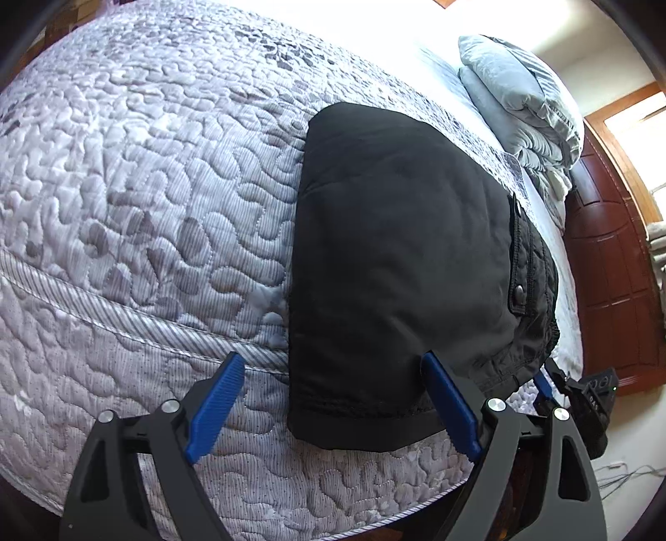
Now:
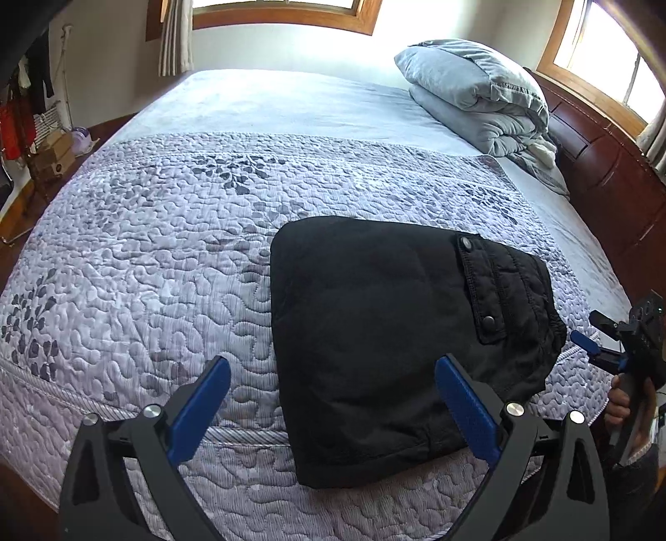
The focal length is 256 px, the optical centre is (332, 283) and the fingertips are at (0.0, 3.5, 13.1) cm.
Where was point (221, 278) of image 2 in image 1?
[239, 130]
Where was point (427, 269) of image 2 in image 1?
[489, 211]
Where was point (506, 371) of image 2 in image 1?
[516, 349]
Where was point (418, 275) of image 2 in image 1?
[483, 211]
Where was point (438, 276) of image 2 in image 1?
[495, 223]
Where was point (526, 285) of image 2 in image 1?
[547, 276]
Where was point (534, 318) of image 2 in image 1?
[546, 310]
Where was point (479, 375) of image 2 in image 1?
[505, 342]
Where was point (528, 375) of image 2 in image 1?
[529, 362]
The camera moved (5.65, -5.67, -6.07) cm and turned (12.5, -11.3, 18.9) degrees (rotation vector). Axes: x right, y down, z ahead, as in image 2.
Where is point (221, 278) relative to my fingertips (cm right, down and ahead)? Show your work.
In image 1: (239, 130)
Lens distortion: too large to triangulate
Estimated depth: about 27.9 cm
Right of the camera: about -13.0 cm
Down from the camera: about -0.6 cm
From the fingertips = (right, down, depth) - fingertips = (-13.0, -0.6, 27.9) - (0.0, 3.5, 13.1) = (-13.0, -4.1, 14.8) cm
Would closing now pinch that exact spot? no
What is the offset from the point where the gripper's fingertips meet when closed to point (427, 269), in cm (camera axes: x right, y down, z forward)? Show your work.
In image 1: (489, 211)
Lens distortion: too large to triangulate
Estimated depth: about 22.9 cm
Right of the camera: about 8.9 cm
Down from the camera: about -1.3 cm
From the fingertips = (right, down, depth) - fingertips = (8.9, -1.3, 22.9) - (0.0, 3.5, 13.1) = (8.9, -4.8, 9.8) cm
Would closing now pinch that exact spot? no
